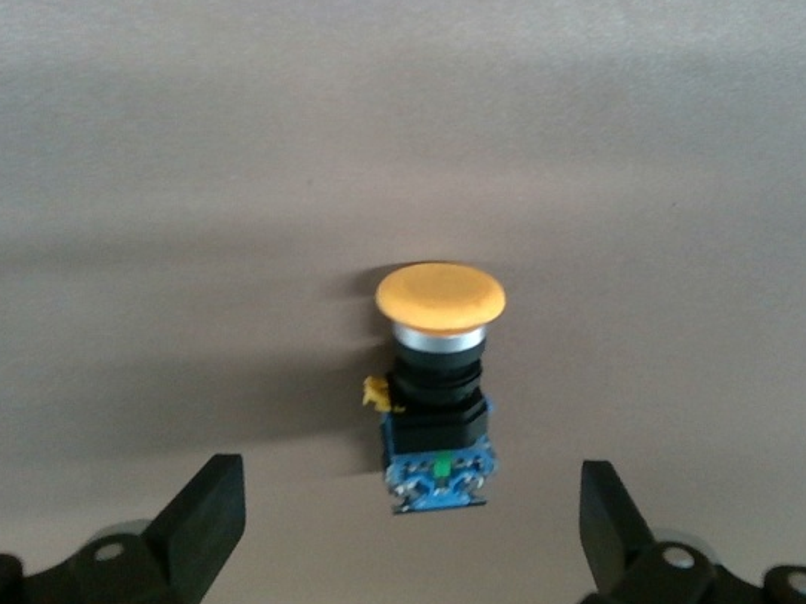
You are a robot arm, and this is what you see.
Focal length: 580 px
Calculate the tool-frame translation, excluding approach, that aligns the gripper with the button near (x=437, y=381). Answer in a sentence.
It's 0.7 centimeters to the right and 2.9 centimeters up.
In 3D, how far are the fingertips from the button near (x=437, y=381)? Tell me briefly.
Roughly 3.2 centimeters.
